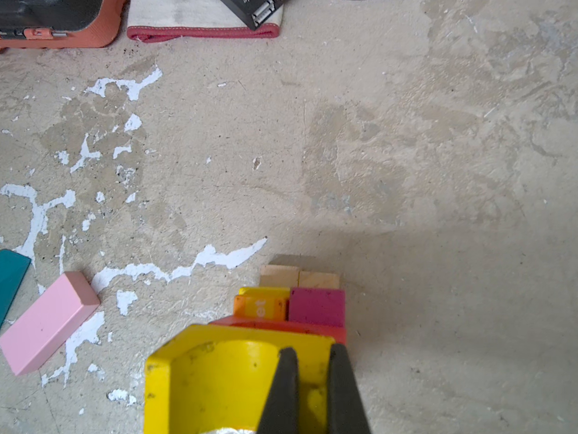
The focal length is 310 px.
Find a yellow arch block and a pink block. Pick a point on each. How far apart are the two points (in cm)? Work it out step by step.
Yellow arch block: at (209, 372), depth ~ 9.2 cm
Pink block: at (68, 301), depth ~ 20.9 cm
Difference across the image ~ 13.2 cm
Depth difference = 20.9 - 9.2 = 11.7 cm
Straight-line distance = sqrt(difference across the image**2 + depth difference**2) = sqrt(13.2**2 + 11.7**2) = 17.6 cm
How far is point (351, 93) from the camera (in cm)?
23.2
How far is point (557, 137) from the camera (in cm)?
20.4
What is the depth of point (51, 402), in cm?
21.0
